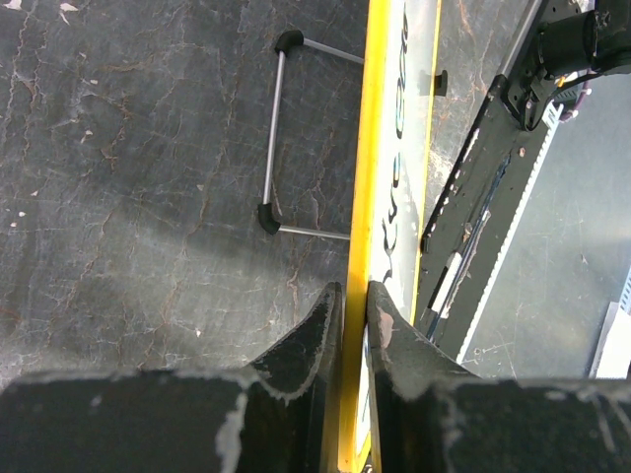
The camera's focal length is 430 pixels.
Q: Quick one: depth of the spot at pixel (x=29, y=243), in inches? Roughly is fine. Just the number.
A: 11
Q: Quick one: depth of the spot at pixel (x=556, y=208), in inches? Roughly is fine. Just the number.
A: 22
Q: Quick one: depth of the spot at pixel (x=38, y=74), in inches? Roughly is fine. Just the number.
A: 10
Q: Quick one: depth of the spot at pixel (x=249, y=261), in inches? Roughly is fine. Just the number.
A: 13
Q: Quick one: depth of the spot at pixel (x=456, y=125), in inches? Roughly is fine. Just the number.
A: 17
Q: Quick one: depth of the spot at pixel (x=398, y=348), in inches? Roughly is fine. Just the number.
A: 3
